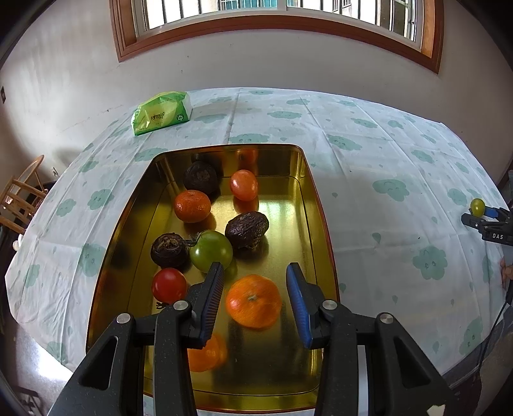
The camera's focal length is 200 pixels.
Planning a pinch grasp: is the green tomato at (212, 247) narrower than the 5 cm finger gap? yes
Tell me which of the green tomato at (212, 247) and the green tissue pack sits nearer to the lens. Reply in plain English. Checking the green tomato at (212, 247) against the green tissue pack, the one with less depth is the green tomato.
